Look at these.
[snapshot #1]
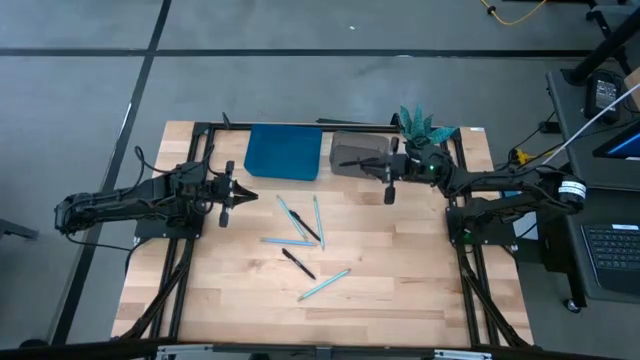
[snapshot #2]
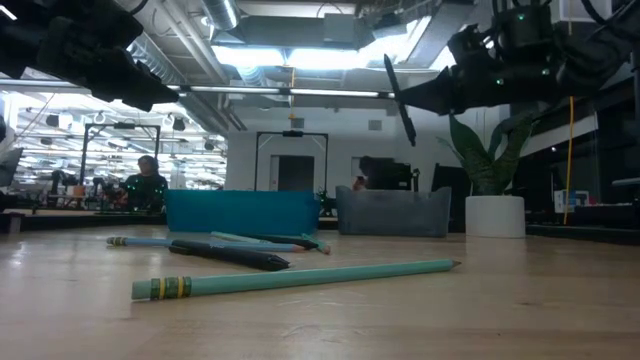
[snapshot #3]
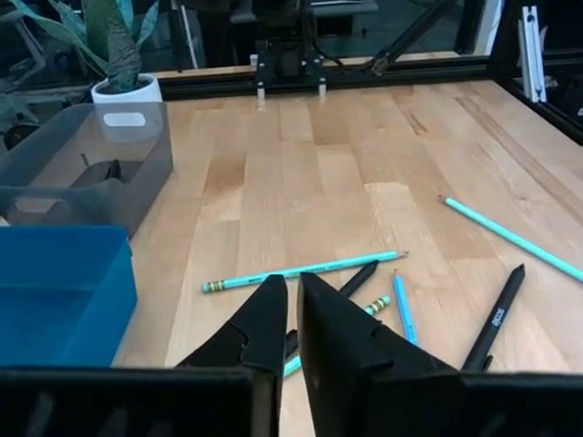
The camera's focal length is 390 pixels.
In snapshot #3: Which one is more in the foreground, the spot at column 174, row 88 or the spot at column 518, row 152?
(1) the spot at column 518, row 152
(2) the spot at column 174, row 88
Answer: 1
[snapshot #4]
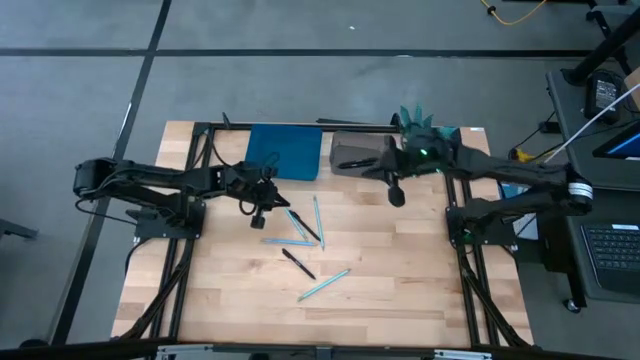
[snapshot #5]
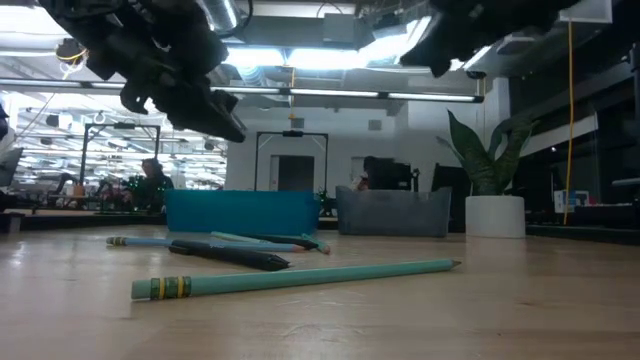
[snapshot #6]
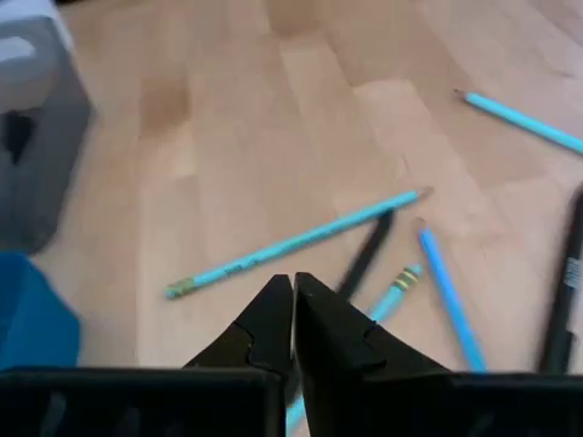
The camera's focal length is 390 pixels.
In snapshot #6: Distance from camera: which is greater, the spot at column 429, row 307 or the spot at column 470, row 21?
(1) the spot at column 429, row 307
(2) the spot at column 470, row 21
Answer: 2
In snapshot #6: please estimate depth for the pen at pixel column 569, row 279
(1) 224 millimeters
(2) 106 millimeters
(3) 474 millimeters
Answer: 1
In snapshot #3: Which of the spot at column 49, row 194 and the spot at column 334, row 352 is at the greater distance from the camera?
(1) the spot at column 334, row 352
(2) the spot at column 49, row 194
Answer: 2
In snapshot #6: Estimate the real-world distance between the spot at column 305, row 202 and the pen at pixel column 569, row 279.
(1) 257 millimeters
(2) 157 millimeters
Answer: 2
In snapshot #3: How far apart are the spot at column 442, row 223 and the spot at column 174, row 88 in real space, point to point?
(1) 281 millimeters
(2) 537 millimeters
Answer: 2
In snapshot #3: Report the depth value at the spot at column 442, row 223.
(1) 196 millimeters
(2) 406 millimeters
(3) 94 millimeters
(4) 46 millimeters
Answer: 2
